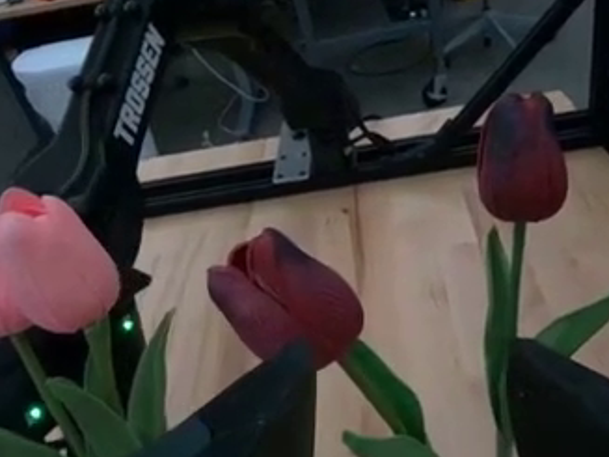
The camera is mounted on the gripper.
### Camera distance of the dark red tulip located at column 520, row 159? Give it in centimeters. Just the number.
20.3

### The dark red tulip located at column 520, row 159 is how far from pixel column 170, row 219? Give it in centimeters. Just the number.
71.0

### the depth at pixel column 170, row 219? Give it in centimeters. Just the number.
86.4

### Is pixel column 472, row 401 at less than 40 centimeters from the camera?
no

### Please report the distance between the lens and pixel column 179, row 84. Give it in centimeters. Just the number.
371.7

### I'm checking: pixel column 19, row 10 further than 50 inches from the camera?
yes

